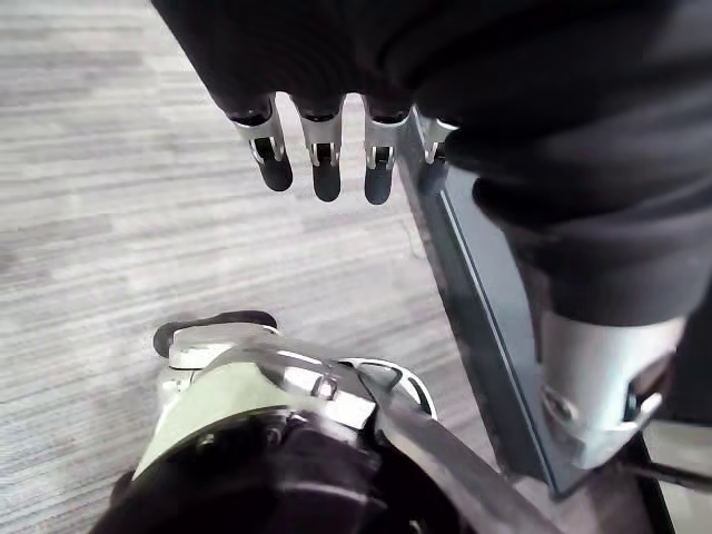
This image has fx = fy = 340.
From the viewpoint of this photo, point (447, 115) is 6.6 cm away.
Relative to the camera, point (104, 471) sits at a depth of 48.3 cm.
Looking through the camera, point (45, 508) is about 45.3 cm away.
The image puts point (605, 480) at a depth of 76.4 cm.
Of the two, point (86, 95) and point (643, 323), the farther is point (86, 95).
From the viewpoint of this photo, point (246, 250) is 62.3 cm away.
